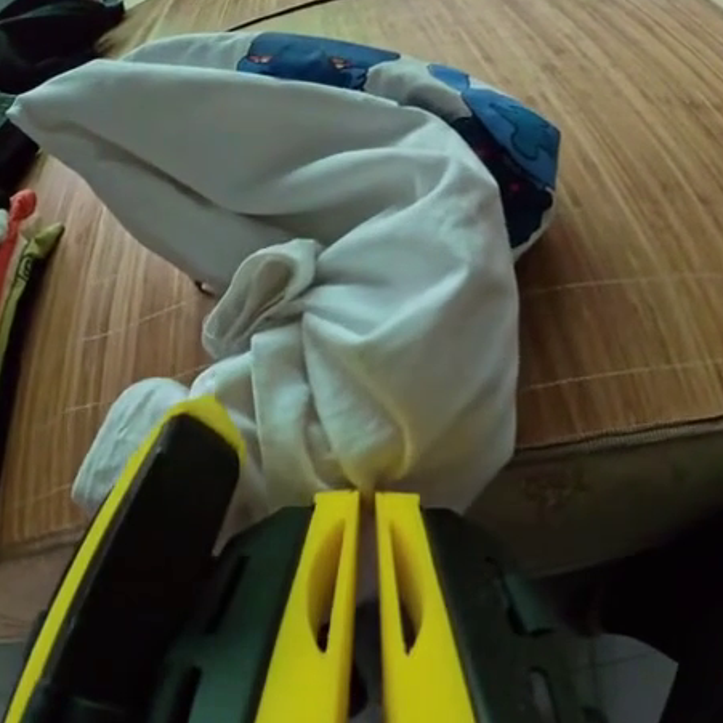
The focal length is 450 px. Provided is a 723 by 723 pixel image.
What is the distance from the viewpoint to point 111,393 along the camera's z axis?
353mm

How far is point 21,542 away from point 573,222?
0.530 meters

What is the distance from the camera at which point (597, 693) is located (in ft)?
1.820

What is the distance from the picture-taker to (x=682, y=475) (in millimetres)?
241

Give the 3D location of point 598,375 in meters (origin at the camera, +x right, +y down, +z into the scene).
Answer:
(0.147, 0.001, 0.260)

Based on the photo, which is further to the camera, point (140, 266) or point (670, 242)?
point (140, 266)

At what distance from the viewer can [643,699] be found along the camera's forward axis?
52.4 cm

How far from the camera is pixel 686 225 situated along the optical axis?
307 mm

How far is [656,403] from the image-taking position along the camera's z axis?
9.60 inches

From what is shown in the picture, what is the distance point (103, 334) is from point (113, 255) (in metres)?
0.104

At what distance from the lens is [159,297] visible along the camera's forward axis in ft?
1.275

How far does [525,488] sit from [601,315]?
129mm

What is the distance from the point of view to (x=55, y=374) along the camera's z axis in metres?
0.387

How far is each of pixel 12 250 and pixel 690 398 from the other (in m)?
0.652

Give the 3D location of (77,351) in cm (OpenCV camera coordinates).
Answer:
(-26.9, -2.7, 39.0)

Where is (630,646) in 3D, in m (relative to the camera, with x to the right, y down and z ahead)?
(0.488, 0.463, 0.584)

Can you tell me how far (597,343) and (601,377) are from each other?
0.024 meters

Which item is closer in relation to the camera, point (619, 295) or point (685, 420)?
point (685, 420)

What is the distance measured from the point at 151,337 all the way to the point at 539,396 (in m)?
0.308

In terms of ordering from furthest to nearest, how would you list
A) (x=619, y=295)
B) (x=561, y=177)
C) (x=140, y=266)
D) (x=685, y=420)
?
1. (x=140, y=266)
2. (x=561, y=177)
3. (x=619, y=295)
4. (x=685, y=420)

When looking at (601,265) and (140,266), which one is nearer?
(601,265)

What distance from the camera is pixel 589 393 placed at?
10.08 inches

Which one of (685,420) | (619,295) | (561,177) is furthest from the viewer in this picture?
(561,177)
